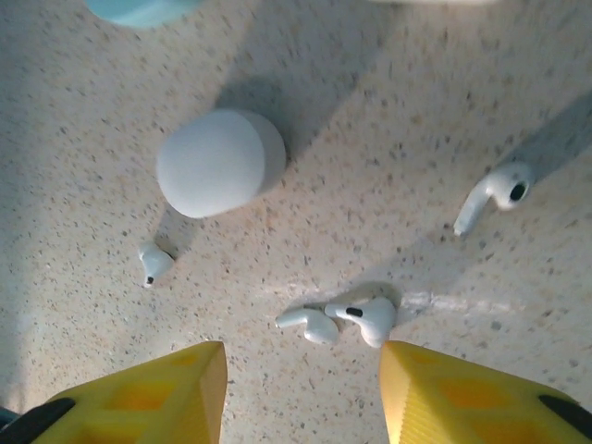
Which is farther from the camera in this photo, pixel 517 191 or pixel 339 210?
pixel 339 210

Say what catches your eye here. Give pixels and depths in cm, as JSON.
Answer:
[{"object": "closed white pebble case", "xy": [216, 161], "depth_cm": 14.5}]

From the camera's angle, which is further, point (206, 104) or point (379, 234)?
point (206, 104)

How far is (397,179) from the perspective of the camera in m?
0.14

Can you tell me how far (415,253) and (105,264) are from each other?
0.645 ft

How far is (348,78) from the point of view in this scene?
141 millimetres

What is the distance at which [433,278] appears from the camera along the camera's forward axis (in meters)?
0.15

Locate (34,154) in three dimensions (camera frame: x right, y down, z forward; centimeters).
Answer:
(-17.6, -4.8, 24.0)

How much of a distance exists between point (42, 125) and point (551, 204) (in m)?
0.28

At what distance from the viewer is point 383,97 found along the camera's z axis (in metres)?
0.14

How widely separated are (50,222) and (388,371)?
25.9 centimetres

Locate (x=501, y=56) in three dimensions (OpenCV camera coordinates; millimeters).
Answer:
(68, -56, 119)

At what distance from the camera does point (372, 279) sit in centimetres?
15.9

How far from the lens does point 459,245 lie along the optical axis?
0.14 meters

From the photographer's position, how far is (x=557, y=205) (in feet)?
0.40

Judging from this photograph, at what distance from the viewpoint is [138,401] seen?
0.07 m

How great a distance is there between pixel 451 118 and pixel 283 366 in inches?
5.71

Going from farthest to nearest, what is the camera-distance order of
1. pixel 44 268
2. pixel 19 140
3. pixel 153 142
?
pixel 44 268 > pixel 19 140 > pixel 153 142
